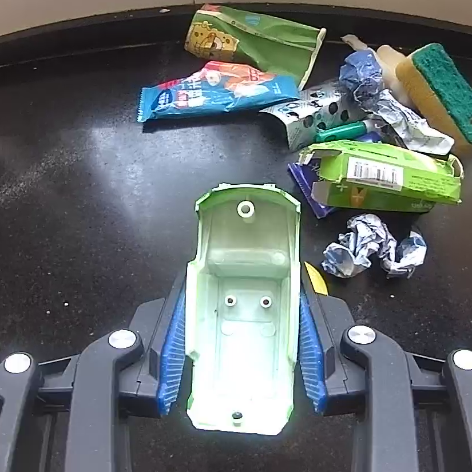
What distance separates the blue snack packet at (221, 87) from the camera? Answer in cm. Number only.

31.7

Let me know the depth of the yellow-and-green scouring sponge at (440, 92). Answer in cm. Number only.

25.5

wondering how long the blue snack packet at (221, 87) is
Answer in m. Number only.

0.148

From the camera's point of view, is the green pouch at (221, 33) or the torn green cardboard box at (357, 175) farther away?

green pouch

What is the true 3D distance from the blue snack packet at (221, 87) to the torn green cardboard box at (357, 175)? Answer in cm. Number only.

15.5

